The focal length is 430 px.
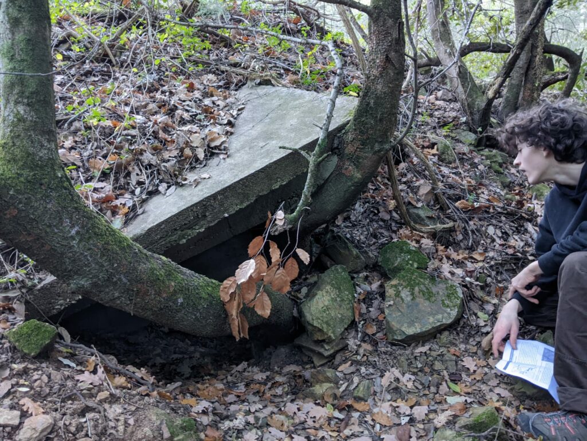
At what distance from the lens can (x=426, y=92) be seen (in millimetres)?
6473

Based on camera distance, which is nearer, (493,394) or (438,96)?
(493,394)

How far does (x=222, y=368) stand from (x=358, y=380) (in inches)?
43.5

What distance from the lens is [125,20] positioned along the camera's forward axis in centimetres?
575

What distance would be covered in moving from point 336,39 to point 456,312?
15.4 feet

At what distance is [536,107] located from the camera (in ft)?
9.05

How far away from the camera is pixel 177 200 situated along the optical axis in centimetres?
306

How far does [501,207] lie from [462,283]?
1264mm

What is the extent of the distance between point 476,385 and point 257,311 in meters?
1.53

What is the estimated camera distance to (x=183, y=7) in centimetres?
593

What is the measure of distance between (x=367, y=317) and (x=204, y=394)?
134 cm

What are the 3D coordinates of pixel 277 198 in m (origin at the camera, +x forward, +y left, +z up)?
(3.29, 0.12, 0.17)

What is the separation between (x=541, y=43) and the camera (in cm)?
507

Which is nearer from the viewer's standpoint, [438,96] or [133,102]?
[133,102]

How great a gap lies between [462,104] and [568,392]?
414 cm

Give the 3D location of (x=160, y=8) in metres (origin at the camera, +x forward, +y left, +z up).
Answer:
(5.66, 1.76, 2.79)

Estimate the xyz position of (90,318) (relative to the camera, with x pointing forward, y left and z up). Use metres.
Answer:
(3.11, 1.48, -0.71)

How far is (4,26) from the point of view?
2133 millimetres

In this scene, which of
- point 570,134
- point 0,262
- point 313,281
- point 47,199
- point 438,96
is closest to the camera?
point 47,199

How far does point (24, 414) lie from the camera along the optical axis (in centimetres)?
203

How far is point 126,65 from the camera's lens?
4930 mm

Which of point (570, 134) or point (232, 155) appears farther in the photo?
point (232, 155)

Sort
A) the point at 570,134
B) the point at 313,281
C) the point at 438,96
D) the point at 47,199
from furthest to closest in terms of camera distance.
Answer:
the point at 438,96 > the point at 313,281 > the point at 570,134 > the point at 47,199
